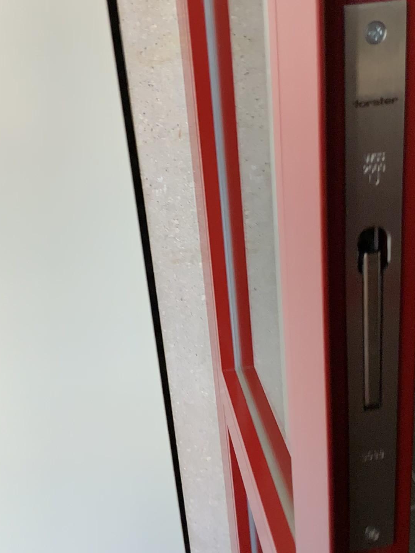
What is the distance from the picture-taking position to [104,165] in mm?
1029

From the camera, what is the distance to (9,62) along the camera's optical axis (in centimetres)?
95

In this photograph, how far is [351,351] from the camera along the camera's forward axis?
1.11 feet

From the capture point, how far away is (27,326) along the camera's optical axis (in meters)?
1.13

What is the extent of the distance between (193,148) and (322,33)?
1.90 feet

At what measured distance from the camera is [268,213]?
3.12ft

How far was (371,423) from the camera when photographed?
1.23ft

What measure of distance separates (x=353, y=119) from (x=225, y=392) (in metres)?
0.62

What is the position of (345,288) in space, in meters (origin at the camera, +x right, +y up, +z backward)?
(0.07, -0.01, -0.33)

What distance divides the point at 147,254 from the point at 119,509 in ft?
1.87

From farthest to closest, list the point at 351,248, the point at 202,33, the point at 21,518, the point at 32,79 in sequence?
the point at 21,518 > the point at 32,79 > the point at 202,33 > the point at 351,248

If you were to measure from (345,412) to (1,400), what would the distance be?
0.97 meters

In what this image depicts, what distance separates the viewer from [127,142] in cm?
101

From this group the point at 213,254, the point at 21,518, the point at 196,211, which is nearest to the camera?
the point at 213,254

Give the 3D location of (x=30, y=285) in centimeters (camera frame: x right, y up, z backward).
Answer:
(-32, -2, -110)

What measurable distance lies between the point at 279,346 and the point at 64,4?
668mm

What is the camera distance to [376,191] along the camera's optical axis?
31cm

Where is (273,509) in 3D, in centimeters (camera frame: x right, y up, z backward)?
(8, -27, -72)

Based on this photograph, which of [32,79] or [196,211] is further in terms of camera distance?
[32,79]

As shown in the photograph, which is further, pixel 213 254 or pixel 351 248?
pixel 213 254

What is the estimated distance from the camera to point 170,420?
3.67 feet

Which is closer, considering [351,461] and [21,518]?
[351,461]

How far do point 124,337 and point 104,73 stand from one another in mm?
482
